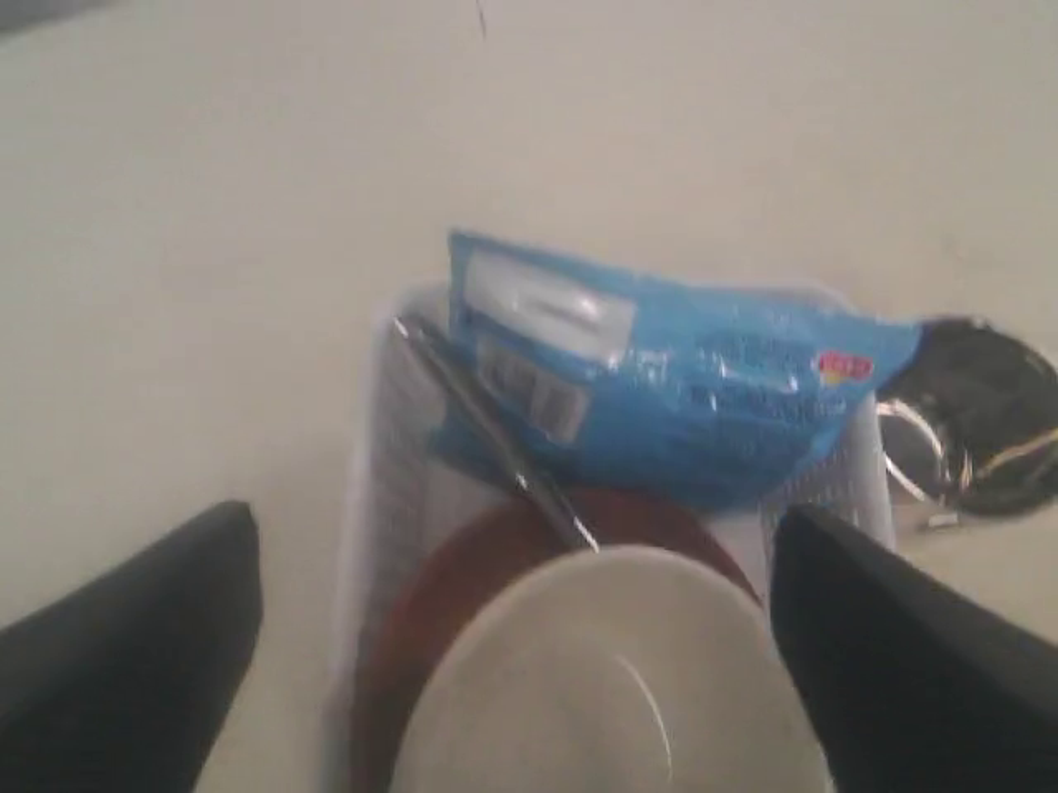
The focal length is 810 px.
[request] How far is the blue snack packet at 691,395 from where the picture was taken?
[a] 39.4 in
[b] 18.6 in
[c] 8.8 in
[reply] [c] 8.8 in
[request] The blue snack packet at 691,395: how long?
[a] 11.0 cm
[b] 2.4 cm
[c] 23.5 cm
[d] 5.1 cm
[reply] [a] 11.0 cm
